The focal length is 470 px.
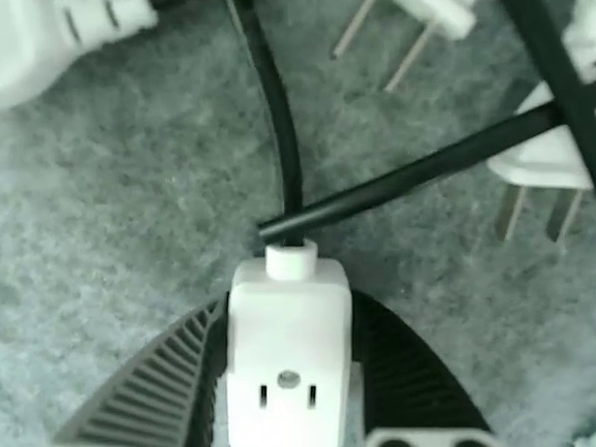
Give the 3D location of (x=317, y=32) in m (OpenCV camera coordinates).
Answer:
(0.004, -0.039, 0.096)

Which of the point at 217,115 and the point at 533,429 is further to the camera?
the point at 533,429

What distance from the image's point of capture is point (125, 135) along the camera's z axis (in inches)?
4.03

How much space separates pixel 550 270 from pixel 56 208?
0.425 ft

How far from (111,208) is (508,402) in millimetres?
145

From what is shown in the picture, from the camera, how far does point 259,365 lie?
115mm

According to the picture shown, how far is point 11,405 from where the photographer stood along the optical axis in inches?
5.72

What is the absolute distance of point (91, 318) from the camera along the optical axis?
0.129m

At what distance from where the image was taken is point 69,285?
0.401ft

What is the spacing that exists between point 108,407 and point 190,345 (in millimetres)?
21

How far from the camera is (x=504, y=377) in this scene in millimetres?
157

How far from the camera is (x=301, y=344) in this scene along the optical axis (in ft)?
0.371

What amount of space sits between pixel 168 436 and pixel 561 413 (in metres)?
0.153

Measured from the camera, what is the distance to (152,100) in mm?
99

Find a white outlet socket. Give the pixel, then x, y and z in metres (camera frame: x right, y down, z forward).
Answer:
[285,356], at (-0.003, 0.032, 0.114)

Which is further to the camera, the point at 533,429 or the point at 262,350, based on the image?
the point at 533,429

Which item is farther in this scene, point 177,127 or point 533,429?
point 533,429

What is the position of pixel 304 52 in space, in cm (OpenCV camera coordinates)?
(0.1, -3.5, 9.7)
